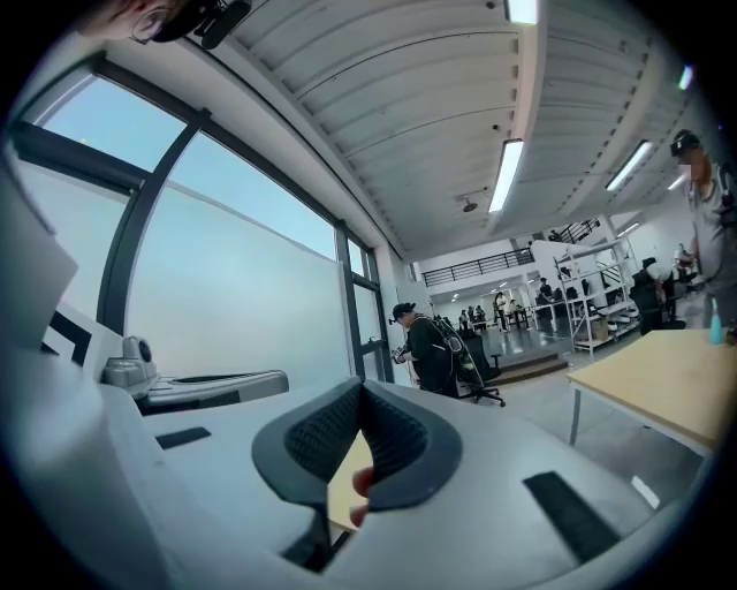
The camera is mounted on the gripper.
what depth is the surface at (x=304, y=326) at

1.24 metres.

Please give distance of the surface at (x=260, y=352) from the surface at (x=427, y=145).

2.23 metres.

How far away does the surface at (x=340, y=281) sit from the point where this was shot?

1.82 metres.

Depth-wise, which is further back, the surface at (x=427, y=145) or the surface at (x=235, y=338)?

The surface at (x=427, y=145).

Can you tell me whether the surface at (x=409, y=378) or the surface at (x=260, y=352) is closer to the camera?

The surface at (x=260, y=352).

